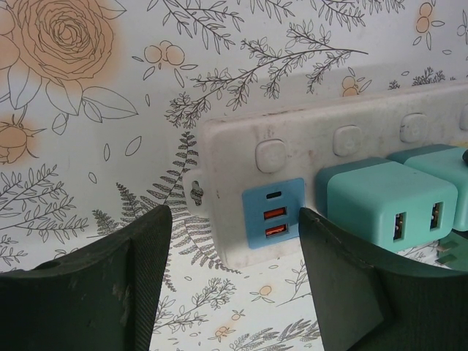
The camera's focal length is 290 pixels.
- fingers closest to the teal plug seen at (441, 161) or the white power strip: white power strip
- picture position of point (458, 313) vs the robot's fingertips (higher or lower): lower
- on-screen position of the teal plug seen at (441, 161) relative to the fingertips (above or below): above
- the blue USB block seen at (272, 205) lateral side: right
